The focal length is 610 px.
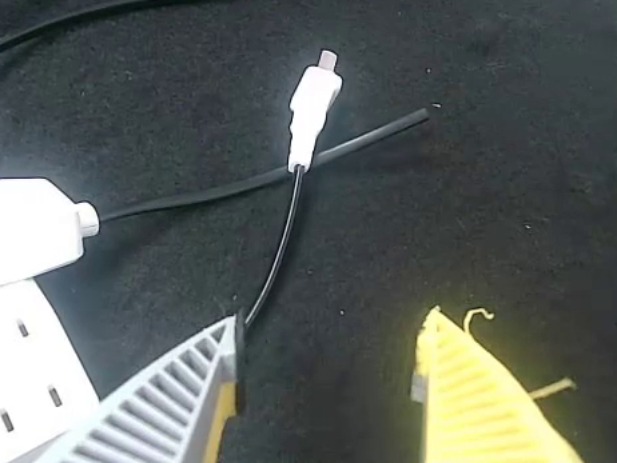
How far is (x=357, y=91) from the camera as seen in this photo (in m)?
0.257

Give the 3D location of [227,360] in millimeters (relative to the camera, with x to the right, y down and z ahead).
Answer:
(-16, 25, 116)

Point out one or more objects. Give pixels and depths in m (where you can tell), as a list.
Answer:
- black table (582, 126): 0.271 m
- small white two-prong plug (314, 107): 0.228 m
- black cord (279, 255)
- white socket block (8, 375): 0.153 m

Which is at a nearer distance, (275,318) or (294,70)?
(275,318)

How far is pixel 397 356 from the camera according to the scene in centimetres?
19.6

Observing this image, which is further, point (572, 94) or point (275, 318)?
point (572, 94)

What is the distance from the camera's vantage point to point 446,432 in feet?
0.318

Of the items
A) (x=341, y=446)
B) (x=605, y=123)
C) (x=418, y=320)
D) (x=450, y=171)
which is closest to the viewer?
(x=341, y=446)

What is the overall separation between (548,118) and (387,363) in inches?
5.63

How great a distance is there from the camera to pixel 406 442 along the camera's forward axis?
7.16 inches

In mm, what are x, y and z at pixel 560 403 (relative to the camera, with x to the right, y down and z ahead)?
(81, 56, 198)

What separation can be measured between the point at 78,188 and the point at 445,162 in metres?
0.140

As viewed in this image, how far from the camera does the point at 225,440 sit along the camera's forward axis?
0.173 m

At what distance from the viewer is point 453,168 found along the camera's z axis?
0.800 feet

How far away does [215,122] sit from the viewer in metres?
0.234

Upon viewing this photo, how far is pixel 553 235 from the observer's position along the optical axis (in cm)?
23.5

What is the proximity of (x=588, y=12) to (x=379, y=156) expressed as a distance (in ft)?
0.531

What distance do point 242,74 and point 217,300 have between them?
103mm
